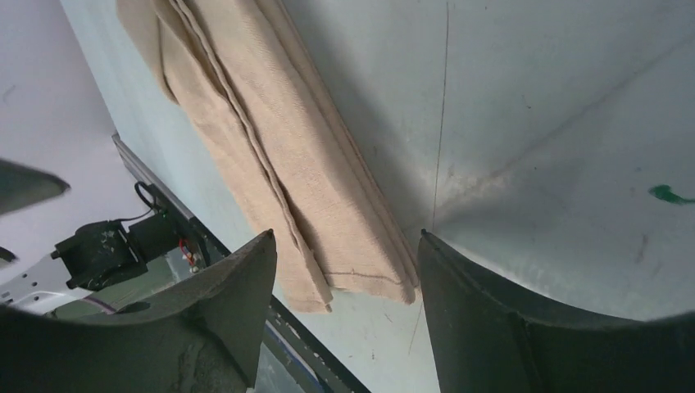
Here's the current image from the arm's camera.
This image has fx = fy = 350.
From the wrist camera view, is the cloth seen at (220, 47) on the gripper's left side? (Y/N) Y
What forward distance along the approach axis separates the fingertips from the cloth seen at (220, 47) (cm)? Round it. 11 centimeters
